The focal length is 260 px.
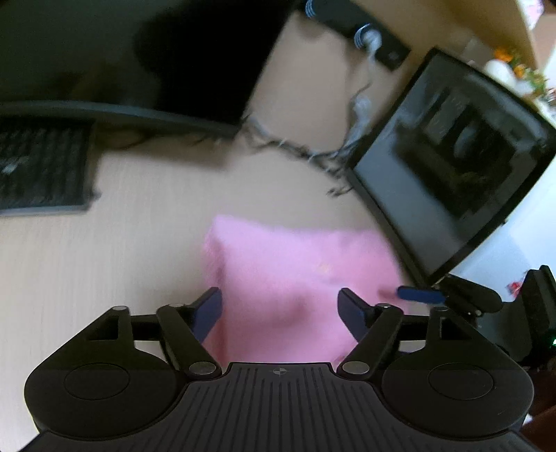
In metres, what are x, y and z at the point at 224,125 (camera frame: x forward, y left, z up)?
(0.294, 0.067, 0.129)

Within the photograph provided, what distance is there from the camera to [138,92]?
22.2 cm

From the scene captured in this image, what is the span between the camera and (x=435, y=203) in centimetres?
43.5

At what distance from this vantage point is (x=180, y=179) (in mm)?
355

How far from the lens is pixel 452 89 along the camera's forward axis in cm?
38.3

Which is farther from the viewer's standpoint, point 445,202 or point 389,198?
point 389,198

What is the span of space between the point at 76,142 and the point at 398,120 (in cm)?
60.2

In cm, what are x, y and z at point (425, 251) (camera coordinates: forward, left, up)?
(44.4, -28.0, -3.8)

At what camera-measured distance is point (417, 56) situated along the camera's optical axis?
18.61 inches

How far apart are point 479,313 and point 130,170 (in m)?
0.478

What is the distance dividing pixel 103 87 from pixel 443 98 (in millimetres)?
578

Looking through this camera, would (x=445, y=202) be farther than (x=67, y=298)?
Yes

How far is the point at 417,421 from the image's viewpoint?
1.52 inches

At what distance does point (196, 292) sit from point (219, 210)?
135 millimetres

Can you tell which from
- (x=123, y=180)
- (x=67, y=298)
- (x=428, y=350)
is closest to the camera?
(x=428, y=350)

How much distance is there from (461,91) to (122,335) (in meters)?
0.595

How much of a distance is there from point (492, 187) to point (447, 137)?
0.143 metres

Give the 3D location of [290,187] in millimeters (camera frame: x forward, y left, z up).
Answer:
(482, -19, 82)

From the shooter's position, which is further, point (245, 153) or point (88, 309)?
point (245, 153)

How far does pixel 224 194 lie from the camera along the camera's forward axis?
1.255 ft

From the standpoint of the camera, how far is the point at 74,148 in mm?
226

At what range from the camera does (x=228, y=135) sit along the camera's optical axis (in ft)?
1.002

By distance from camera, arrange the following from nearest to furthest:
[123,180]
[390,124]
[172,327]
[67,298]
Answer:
[172,327], [67,298], [123,180], [390,124]
